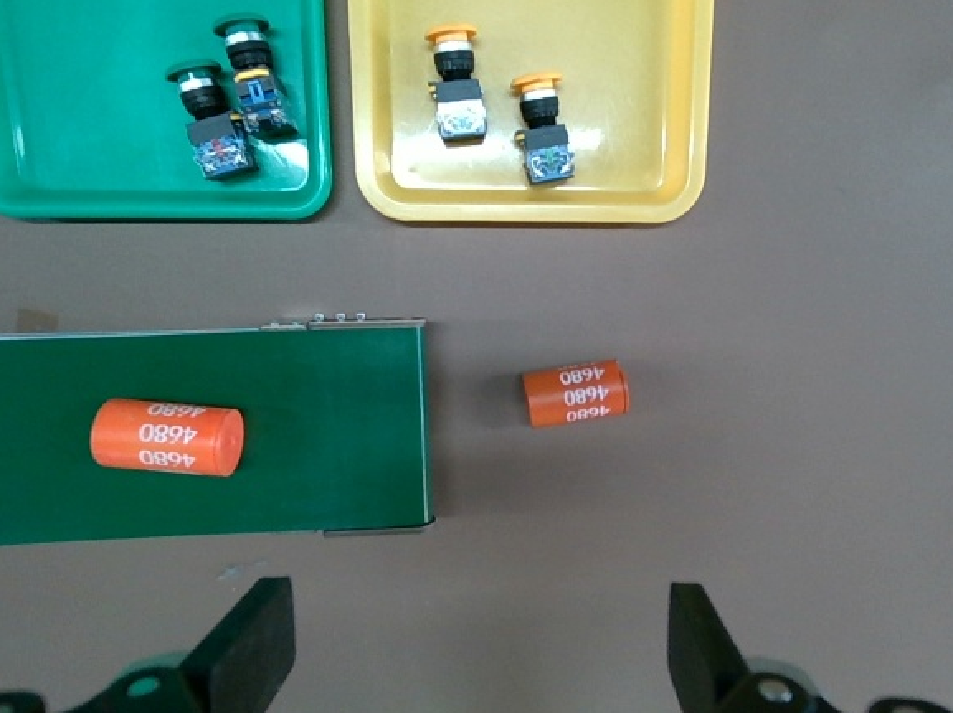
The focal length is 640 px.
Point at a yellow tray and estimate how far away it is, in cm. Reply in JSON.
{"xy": [626, 32], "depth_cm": 49.4}
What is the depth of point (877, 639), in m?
0.615
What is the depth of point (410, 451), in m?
0.473
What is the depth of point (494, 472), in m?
0.551
